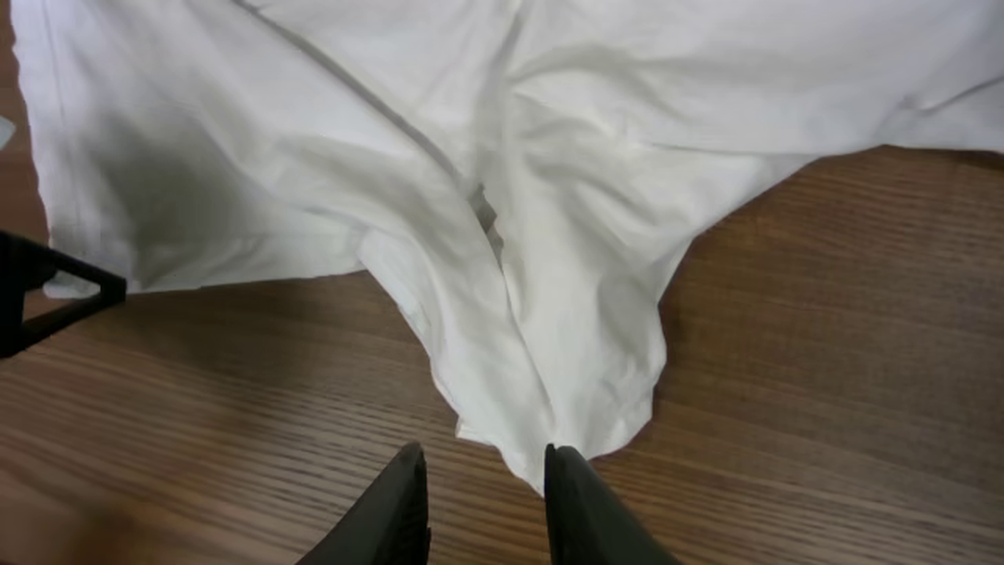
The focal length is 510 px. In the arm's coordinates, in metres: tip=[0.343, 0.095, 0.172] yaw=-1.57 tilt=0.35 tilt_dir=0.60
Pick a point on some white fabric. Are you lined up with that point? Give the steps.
White fabric: at (280, 138)
Going straight down, the gripper lands at: (565, 307)
Error right in the image ≈ -0.172 m
Error up in the image ≈ 0.089 m
Image right, in the arm's axes = (cos(yaw), sin(yaw)) = (cos(-1.57), sin(-1.57)) = (0.001, -1.000)
Image up, in the arm's axes = (-sin(yaw), cos(yaw)) = (1.000, 0.001)
Move = error right × image right + error up × image up = -0.172 × (0.001, -1.000) + 0.089 × (1.000, 0.001) = (0.089, 0.172) m
New position = tip + move = (0.343, 0.095) + (0.089, 0.172) = (0.432, 0.267) m
Length of the move = √(0.089² + 0.172²) = 0.194 m
Lined up (within 0.02 m)? 0.194 ≥ 0.02, so no
